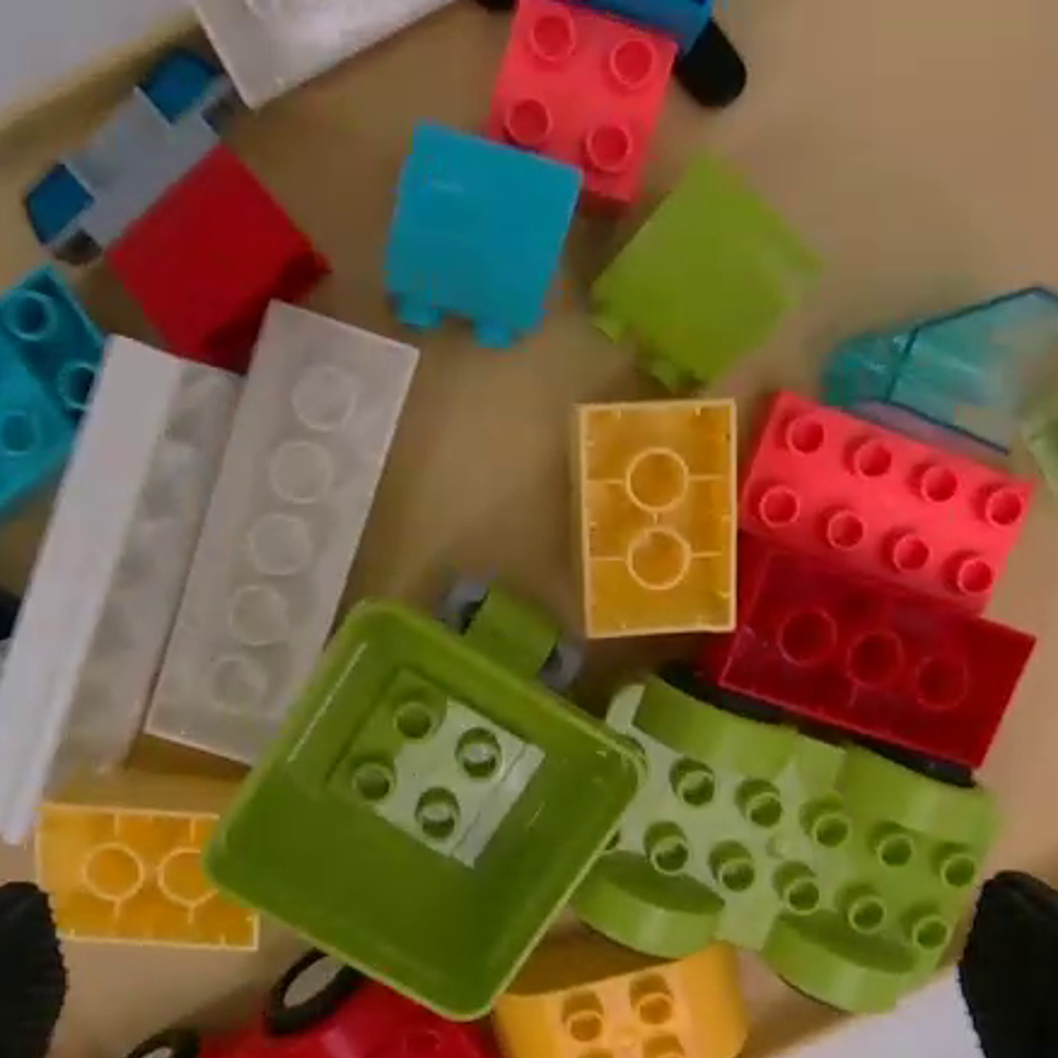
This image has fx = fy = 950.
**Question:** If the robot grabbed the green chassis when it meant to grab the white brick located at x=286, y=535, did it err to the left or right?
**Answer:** right

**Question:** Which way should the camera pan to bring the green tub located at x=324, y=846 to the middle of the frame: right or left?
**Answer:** left

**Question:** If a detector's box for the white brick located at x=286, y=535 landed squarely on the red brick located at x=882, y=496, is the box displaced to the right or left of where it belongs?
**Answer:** right

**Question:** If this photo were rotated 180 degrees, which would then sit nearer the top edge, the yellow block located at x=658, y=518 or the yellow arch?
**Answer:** the yellow arch

